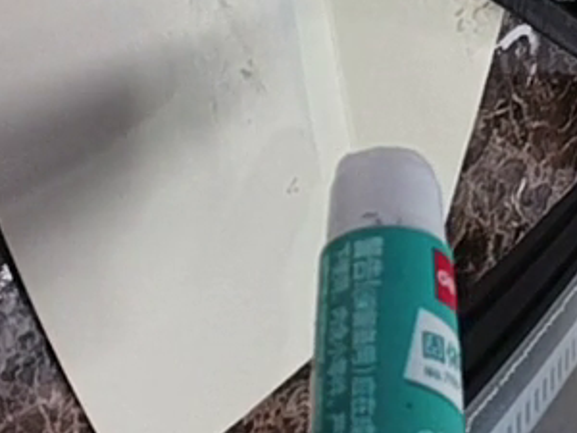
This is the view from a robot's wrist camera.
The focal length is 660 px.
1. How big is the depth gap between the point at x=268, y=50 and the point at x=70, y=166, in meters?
approximately 0.032 m
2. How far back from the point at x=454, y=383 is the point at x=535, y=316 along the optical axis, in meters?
approximately 0.238 m
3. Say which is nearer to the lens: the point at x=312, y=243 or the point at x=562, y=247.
the point at x=312, y=243
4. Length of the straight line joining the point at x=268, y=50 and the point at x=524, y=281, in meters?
approximately 0.205 m
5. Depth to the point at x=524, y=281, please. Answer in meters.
approximately 0.314 m
